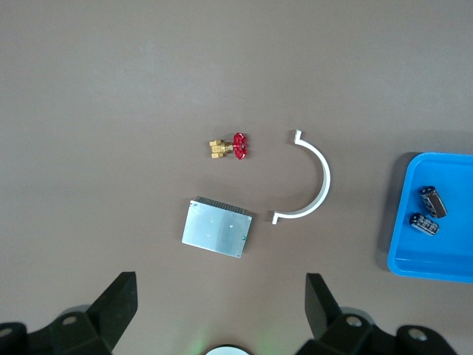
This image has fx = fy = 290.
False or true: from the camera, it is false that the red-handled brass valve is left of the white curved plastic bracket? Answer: false
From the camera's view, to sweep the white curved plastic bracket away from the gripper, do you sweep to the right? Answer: yes
